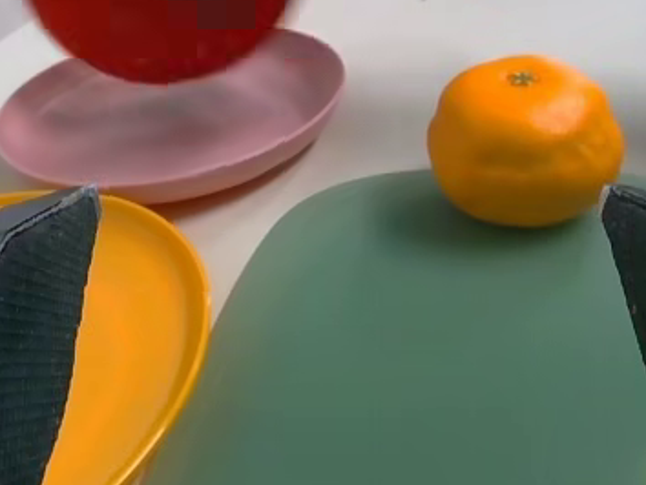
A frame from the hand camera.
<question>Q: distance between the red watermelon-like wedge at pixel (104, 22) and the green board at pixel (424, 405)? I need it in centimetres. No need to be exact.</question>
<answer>24 centimetres</answer>
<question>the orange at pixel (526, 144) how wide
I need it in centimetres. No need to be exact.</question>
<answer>7 centimetres</answer>
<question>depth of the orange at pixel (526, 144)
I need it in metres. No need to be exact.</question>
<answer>0.27 metres</answer>
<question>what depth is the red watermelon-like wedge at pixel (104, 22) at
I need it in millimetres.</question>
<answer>362 millimetres</answer>
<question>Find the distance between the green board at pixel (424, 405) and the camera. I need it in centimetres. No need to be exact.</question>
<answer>24 centimetres</answer>
